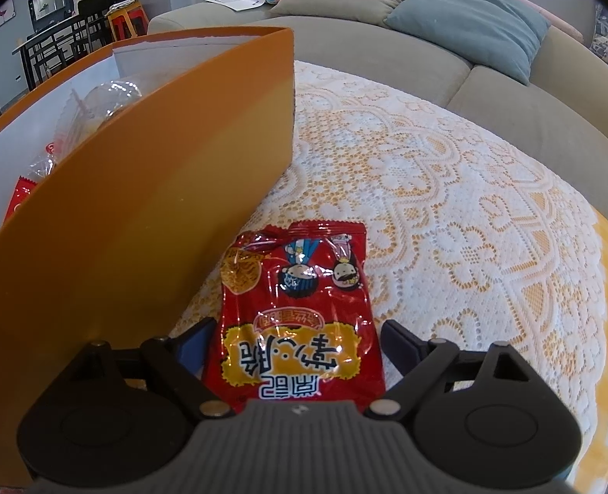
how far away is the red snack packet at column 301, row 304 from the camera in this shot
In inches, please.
around 5 in
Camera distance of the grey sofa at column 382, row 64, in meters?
around 0.45 m
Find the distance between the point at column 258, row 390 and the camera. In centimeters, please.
around 11 cm
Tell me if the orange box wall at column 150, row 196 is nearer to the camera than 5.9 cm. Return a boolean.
false
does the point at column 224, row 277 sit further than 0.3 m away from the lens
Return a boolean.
false
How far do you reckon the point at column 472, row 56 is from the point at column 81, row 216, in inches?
around 33 in
